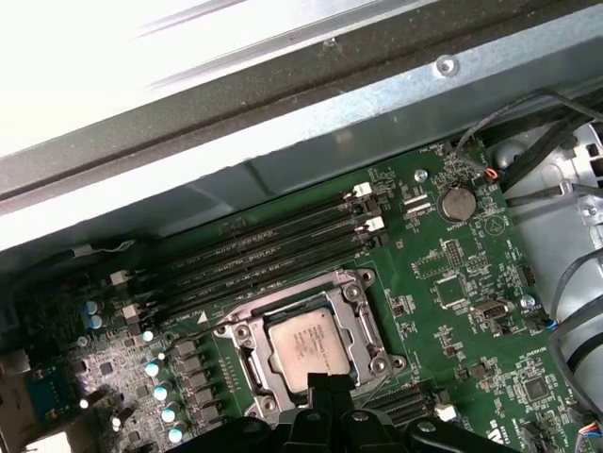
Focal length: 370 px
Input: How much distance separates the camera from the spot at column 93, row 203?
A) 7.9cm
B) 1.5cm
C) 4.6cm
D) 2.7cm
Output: A)
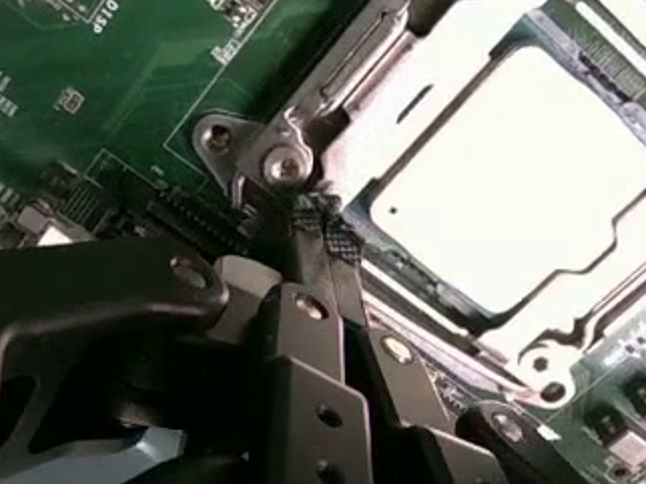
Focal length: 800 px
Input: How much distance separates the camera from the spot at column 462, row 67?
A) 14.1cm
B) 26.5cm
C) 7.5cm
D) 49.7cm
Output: A)
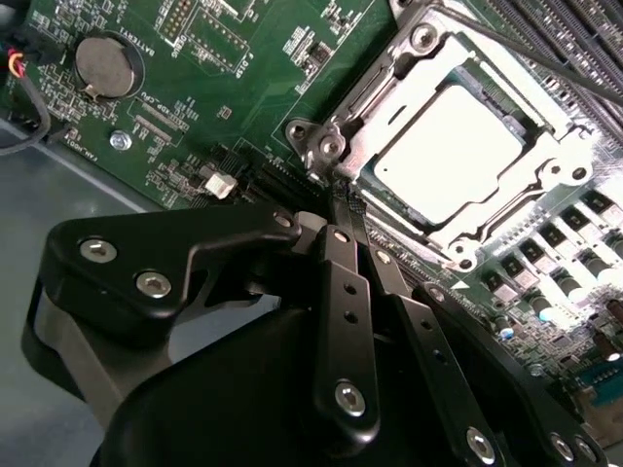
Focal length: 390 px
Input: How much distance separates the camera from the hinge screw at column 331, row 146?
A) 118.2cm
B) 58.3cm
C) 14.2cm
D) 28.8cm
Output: C)
